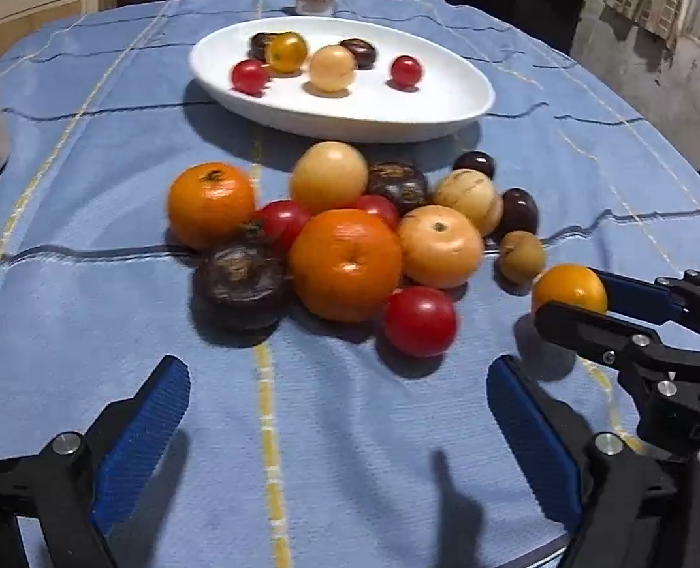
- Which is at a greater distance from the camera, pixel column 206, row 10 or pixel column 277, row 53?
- Pixel column 206, row 10
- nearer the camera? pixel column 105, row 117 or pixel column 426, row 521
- Pixel column 426, row 521
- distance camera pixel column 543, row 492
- ~7.3 cm
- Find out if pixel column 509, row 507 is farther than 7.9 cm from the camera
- Yep
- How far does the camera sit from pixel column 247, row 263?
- ~16.5 cm
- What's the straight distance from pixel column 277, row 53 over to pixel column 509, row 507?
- ~34.7 cm
